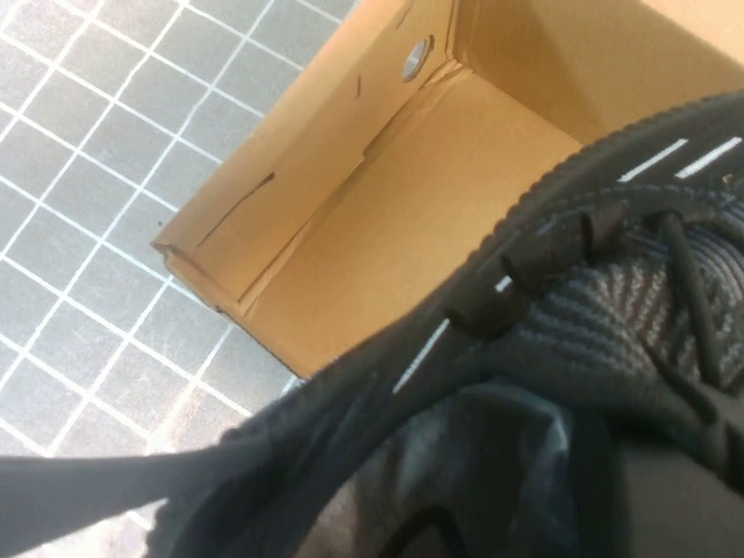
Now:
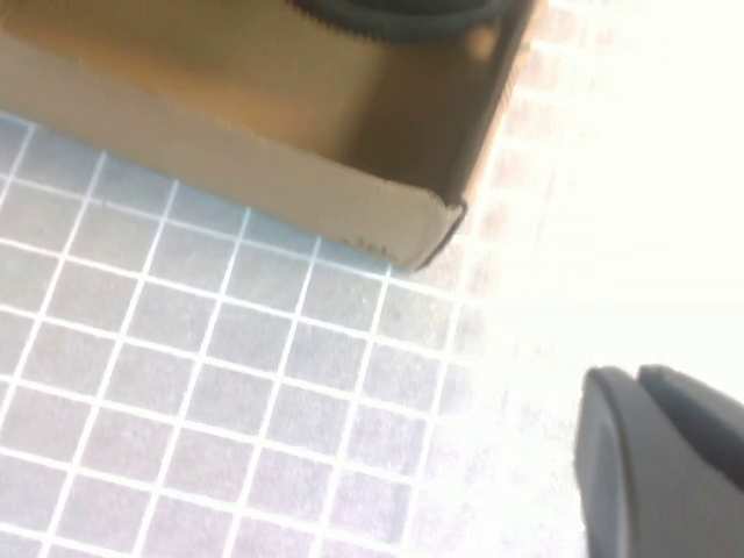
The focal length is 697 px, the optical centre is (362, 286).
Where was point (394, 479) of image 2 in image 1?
out of view
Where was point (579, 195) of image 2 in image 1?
out of view
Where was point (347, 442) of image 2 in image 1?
out of view
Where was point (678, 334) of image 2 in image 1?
out of view
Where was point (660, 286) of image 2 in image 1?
out of view
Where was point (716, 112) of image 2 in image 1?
out of view
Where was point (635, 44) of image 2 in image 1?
out of view
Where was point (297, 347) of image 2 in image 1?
out of view
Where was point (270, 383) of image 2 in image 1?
out of view
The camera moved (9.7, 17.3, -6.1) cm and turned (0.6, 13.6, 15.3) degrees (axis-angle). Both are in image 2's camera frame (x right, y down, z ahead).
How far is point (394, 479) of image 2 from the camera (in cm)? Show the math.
Same point in image 1: out of view, so can't triangulate
Estimated depth: about 41.1 cm
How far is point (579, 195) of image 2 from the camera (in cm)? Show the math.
Same point in image 1: out of view, so can't triangulate
Estimated depth: about 46.8 cm
